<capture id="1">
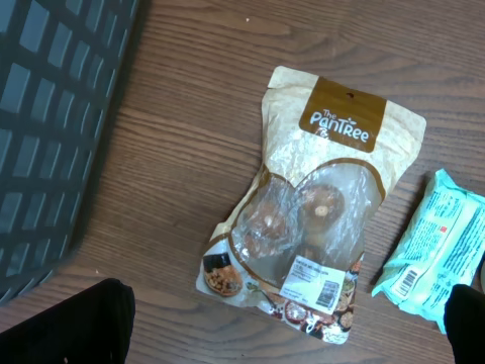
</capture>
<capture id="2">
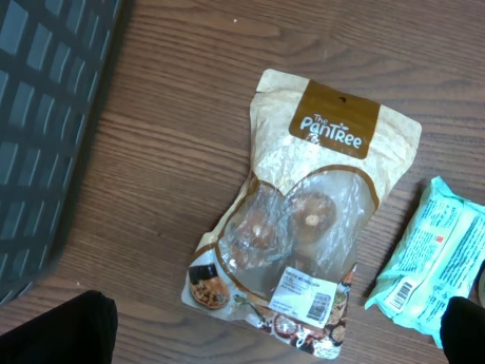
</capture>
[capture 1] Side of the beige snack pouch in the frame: right.
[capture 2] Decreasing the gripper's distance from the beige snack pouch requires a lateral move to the right.
